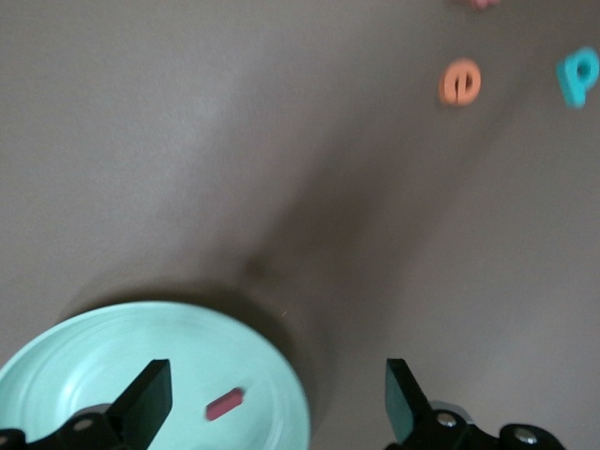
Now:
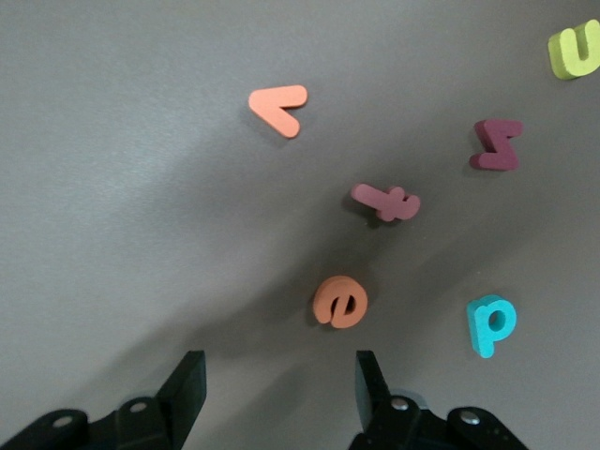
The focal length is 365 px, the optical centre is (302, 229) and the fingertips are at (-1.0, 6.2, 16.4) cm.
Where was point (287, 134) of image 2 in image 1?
out of view
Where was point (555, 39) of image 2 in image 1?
out of view
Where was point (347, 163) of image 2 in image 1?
out of view
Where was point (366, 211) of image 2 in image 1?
[463, 4]
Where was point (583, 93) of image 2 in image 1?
out of view
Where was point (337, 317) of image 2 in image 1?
[460, 96]
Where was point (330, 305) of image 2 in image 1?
[454, 87]
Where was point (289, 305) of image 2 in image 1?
[422, 95]
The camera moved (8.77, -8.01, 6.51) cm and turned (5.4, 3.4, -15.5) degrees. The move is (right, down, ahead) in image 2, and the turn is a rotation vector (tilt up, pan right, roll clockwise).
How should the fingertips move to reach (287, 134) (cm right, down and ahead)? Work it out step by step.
Same point in image 1: out of view, so can't triangulate
Depth: about 16.2 cm
Right of the camera = (x - centre x) * depth / focal length = (287 - 302) * 16.2 / 365 = -0.7 cm
Down from the camera = (y - centre y) * depth / focal length = (134 - 229) * 16.2 / 365 = -4.2 cm
Offset = (right, down, depth) - fingertips = (-0.7, -4.2, 16.2) - (-1.0, 6.2, 16.4) = (0.3, -10.4, -0.2) cm
Is that point where the fingertips would close? no
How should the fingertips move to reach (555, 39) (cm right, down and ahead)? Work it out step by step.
Same point in image 1: out of view, so can't triangulate
Depth: about 18.0 cm
Right of the camera: about 12.6 cm
Down from the camera: about -9.5 cm
Offset = (right, down, depth) - fingertips = (12.6, -9.5, 18.0) - (-1.0, 6.2, 16.4) = (13.6, -15.7, 1.6) cm
Is that point where the fingertips would close? no
